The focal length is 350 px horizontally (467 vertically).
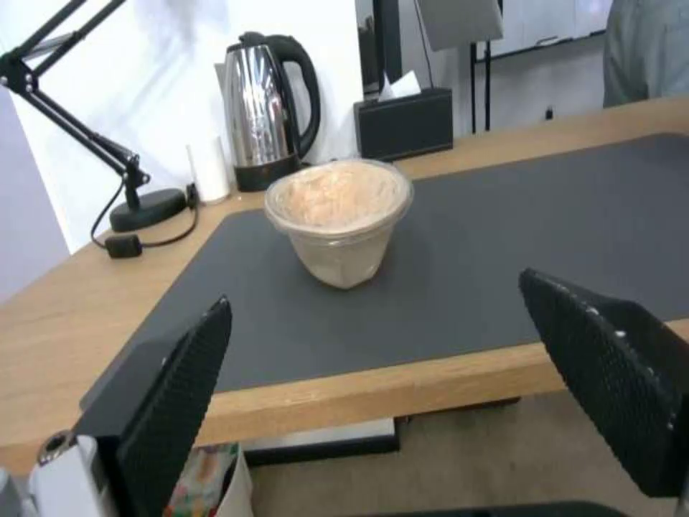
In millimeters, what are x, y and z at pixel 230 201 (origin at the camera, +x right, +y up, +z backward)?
(-225, 98, -697)

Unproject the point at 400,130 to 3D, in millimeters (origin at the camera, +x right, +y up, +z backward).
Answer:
(120, 213, -725)

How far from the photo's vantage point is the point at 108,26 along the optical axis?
0.76 metres

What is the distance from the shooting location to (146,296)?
39.9 centimetres

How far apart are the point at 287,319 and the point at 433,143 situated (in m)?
0.55

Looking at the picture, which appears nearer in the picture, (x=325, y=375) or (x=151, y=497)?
(x=151, y=497)

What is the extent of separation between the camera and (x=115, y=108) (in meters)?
0.82

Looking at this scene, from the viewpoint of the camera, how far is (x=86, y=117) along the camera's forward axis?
81.9 cm

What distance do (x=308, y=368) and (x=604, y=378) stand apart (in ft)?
0.63

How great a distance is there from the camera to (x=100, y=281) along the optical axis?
0.47 metres

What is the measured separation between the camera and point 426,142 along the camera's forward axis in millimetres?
738

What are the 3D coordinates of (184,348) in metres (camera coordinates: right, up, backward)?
(-0.040, -0.015, -0.087)

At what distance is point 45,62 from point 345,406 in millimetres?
703

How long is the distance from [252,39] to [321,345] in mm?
576

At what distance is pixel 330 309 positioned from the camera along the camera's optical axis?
12.32 inches

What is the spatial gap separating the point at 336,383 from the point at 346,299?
10.3cm

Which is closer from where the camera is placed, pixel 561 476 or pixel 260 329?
pixel 260 329

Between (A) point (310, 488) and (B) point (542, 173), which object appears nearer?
(B) point (542, 173)

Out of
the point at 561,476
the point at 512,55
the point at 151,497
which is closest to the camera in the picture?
the point at 151,497

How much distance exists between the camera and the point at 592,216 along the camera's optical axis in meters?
0.38

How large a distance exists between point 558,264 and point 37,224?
1058 millimetres

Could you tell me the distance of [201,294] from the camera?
0.38m

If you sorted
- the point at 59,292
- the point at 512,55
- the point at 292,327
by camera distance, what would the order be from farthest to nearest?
the point at 512,55 → the point at 59,292 → the point at 292,327
